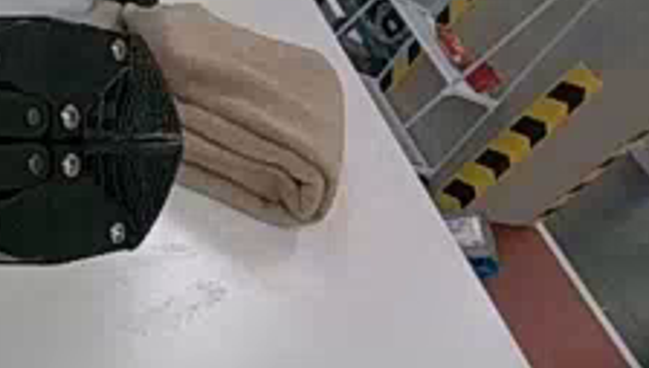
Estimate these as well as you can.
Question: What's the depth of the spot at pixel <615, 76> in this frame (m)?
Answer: 2.18 m

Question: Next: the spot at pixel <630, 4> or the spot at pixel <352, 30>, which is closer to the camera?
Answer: the spot at pixel <630, 4>

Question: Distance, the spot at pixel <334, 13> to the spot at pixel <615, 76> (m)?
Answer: 1.48 m

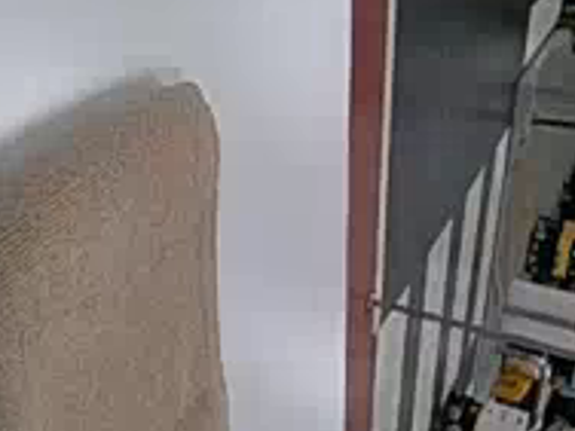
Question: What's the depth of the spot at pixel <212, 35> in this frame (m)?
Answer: 0.35 m

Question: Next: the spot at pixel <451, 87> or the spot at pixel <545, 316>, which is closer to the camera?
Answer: the spot at pixel <451, 87>

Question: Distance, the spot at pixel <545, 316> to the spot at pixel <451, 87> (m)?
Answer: 4.28 m

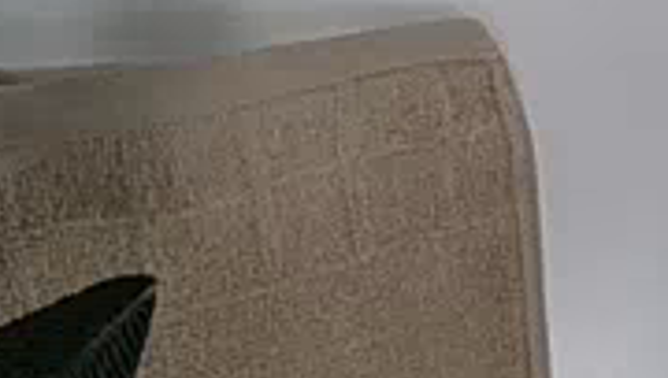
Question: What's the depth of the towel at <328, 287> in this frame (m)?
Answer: 0.24 m

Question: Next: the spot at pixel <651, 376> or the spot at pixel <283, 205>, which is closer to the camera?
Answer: the spot at pixel <283, 205>

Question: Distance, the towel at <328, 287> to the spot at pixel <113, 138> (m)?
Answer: 0.07 m

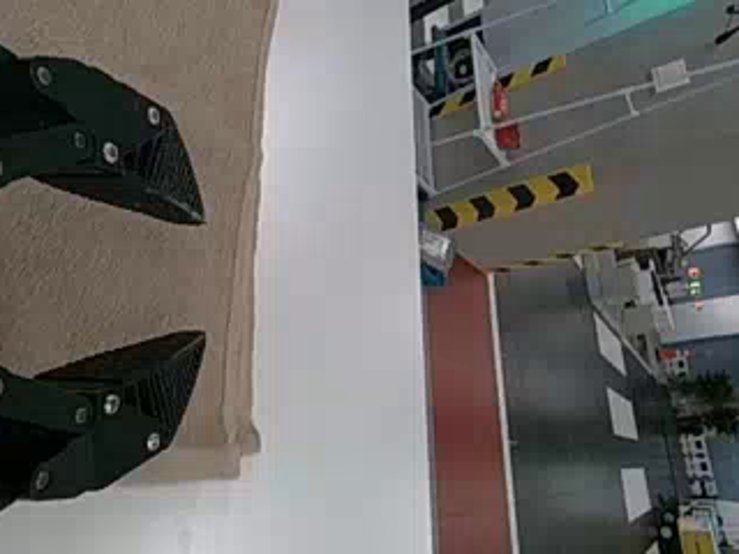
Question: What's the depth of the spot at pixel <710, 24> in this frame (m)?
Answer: 2.00 m

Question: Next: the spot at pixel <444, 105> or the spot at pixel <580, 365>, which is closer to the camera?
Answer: the spot at pixel <444, 105>

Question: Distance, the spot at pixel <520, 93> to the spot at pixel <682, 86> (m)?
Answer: 0.70 m

